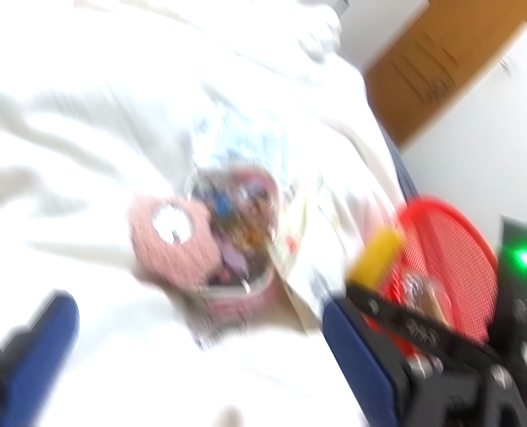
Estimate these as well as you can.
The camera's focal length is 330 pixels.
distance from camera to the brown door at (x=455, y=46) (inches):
68.4
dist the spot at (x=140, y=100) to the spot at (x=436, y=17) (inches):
104.8
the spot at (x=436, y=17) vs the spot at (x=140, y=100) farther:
spot at (x=436, y=17)
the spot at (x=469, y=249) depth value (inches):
18.5
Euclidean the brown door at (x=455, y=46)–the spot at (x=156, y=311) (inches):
94.9
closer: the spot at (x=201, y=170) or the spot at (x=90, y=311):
spot at (x=90, y=311)
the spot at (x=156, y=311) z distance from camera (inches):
6.3
